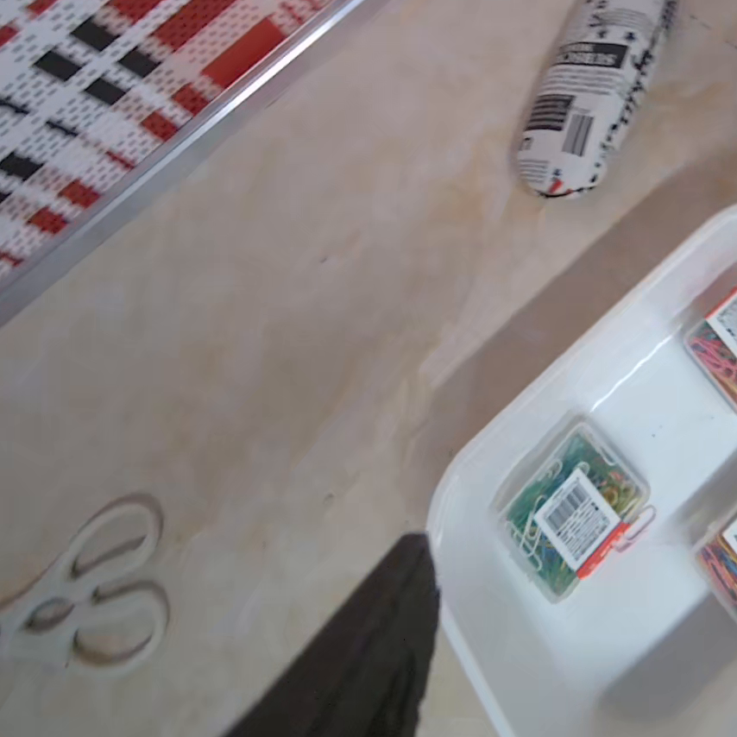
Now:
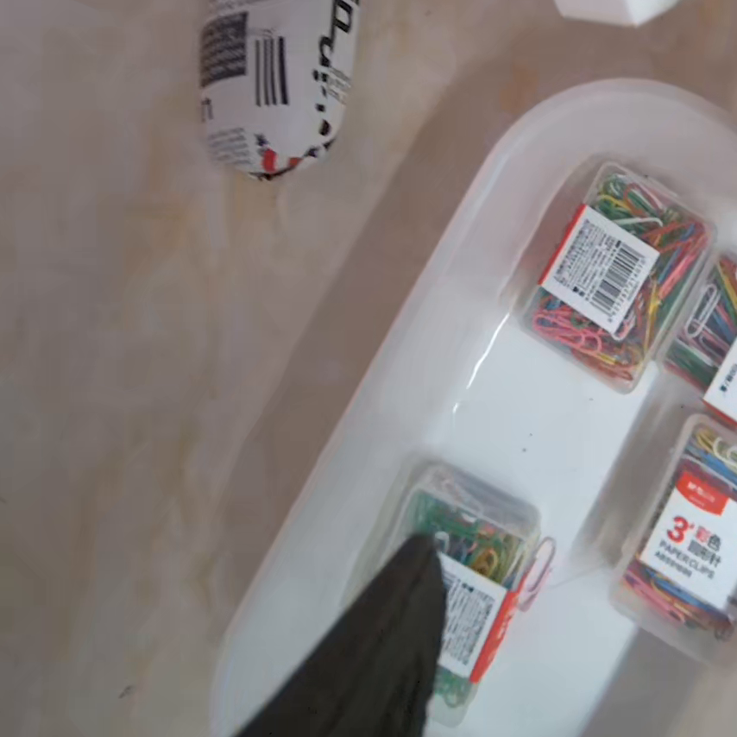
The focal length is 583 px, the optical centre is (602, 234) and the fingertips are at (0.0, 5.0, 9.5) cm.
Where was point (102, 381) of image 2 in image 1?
[390, 287]
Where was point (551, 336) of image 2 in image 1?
[700, 359]
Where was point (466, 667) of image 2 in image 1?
[575, 563]
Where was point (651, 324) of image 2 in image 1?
out of view
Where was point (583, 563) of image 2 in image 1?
[672, 534]
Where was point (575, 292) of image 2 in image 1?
[728, 331]
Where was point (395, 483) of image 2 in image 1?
[558, 423]
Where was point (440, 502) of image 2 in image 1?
[588, 445]
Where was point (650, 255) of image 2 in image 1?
out of view
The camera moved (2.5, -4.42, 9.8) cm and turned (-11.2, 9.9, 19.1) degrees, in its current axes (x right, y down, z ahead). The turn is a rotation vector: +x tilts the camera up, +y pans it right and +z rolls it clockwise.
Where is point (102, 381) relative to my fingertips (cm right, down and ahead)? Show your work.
Same point in image 1: (390, 287)
Lens distortion: small
With the camera's turn undone = (390, 287) rotated by (11.2, -9.9, -19.1) degrees = (285, 263)
Shift in x = 285 - 102 = 183 px
Pixels from centre = 285 - 602 = -317 px
Depth = (focal length · move right - pixels from centre · move ahead) / shift = (583 · 2.5 - (-317) · 9.8) / 183 = (1457.5 - (-3106.6)) / 183 = 4564.1 / 183 = 24.9 cm
Right of the camera ≈ -21.5 cm
Down from the camera ≈ 5.9 cm
From the fingertips = (right, down, depth) - fingertips = (-21.5, 5.9, 24.9) - (0.0, 5.0, 9.5) = (-21.5, 0.9, 15.4) cm
Would closing now pinch that exact spot? no
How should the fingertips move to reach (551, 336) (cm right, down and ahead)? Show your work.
Same point in image 1: (700, 359)
Lens distortion: small
With the camera's turn undone = (700, 359) rotated by (11.2, -9.9, -19.1) degrees = (615, 223)
Shift in y = 223 - 336 = -113 px
Pixels from centre = 223 - 234 = -11 px
Depth = (focal length · move down - pixels from centre · move ahead) / shift = (583 · (-4.42) - (-11) · 9.8) / (-113) = (-2576.86 - (-107.8)) / (-113) = -2469.06 / (-113) = 21.9 cm
Right of the camera ≈ -1.9 cm
Down from the camera ≈ 3.6 cm
From the fingertips = (right, down, depth) - fingertips = (-1.9, 3.6, 21.9) - (0.0, 5.0, 9.5) = (-1.9, -1.4, 12.4) cm
Would closing now pinch that exact spot? no
